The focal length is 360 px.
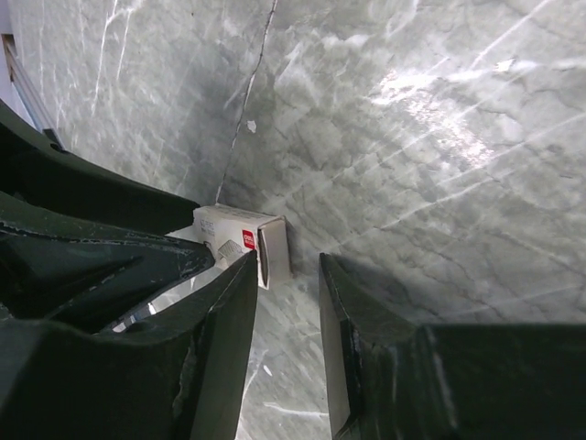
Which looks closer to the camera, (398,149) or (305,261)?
(398,149)

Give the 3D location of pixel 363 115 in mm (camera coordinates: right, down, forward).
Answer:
(21, -34, 119)

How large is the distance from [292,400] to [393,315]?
14.5cm

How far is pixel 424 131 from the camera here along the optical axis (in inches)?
4.15

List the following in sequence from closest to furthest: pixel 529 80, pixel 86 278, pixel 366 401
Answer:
pixel 366 401
pixel 529 80
pixel 86 278

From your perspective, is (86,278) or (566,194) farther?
(86,278)

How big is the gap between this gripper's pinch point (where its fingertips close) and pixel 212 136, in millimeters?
84

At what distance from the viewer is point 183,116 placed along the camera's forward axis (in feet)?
0.68

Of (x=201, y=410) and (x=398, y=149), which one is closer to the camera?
(x=201, y=410)

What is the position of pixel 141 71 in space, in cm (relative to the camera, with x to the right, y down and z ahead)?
(-10.3, -9.5, 23.3)

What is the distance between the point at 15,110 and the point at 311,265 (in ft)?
2.22

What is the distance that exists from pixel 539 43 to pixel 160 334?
0.336 feet

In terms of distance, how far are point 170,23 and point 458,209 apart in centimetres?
17.7

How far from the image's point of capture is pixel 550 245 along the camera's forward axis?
0.09m

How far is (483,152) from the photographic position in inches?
3.75

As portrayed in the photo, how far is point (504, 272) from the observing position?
0.10 meters

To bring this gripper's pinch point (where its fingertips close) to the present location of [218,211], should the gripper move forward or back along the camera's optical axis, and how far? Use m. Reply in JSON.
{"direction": "forward", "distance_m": 0.035}

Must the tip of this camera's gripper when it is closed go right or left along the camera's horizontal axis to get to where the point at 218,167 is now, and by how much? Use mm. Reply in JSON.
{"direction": "left", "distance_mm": 38}

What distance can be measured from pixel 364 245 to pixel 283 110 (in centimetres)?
6.3

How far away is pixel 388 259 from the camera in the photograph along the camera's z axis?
5.04 inches

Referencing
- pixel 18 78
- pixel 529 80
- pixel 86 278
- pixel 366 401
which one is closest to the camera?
pixel 366 401

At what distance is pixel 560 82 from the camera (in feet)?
0.26

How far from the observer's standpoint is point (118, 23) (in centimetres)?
23.9

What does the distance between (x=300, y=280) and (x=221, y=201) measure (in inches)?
2.69

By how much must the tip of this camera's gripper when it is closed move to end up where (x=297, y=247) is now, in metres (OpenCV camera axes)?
(0.004, -0.005, 0.015)

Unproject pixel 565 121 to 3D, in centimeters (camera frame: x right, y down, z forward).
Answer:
(6.0, -2.2, 8.1)

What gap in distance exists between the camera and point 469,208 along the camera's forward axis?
10.2cm
